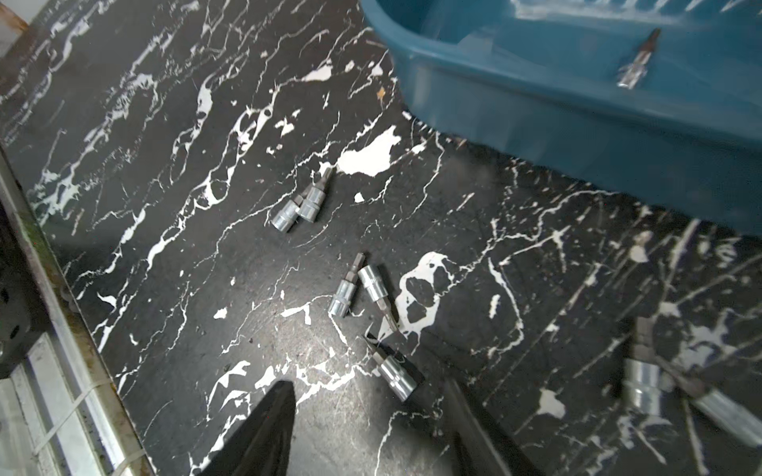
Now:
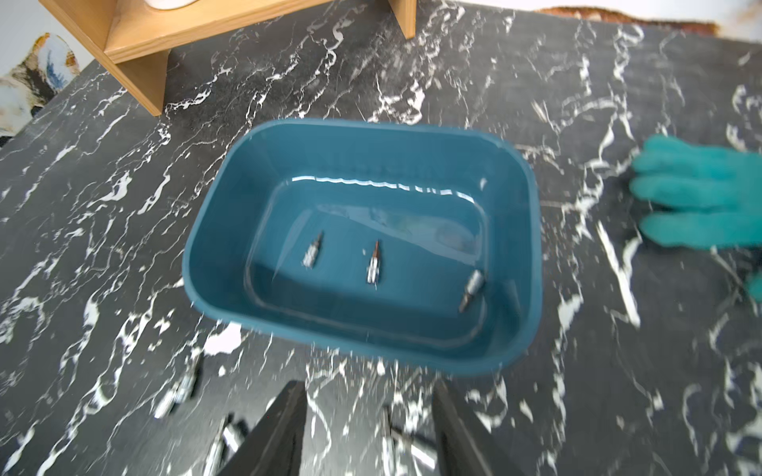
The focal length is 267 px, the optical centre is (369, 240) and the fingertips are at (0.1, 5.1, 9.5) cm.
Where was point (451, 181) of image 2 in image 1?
out of view
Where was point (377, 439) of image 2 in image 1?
[613, 356]
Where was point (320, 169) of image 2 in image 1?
out of view
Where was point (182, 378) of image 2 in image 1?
[307, 191]
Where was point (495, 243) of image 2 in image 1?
out of view
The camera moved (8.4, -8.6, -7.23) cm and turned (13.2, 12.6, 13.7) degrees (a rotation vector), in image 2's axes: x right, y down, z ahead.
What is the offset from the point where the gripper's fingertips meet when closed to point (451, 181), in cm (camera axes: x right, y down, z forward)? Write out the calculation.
Same point in image 1: out of view, so can't triangulate
Depth by eye ≈ 24.8 cm
Right of the camera ≈ 7.7 cm
Down from the camera ≈ -5.2 cm
Offset = (right, down, depth) - fingertips = (7.7, -5.2, 24.8) - (0.1, 5.1, 9.5) = (7.6, -10.3, 15.3) cm
Between the fingers? no
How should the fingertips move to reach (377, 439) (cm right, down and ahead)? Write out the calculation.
Same point in image 1: (613, 356)
Lens distortion: small
Without the rotation = (613, 356) rotated by (-13.2, -12.6, -13.7) degrees = (564, 356)
Parallax in x = 564 - 377 = 187 px
Pixels from centre = 564 - 369 = 195 px
Depth = (focal length × move right - pixels from centre × move ahead) / parallax = (267 × 8.4 - 195 × (-7.23)) / 187 = (2242.8 - (-1409.85)) / 187 = 3652.65 / 187 = 19.5 cm
Right of the camera ≈ 0.6 cm
Down from the camera ≈ 13.6 cm
Offset = (right, down, depth) - fingertips = (0.6, 13.6, 19.5) - (0.1, 5.1, 9.5) = (0.5, 8.5, 10.0) cm
Between the fingers? no
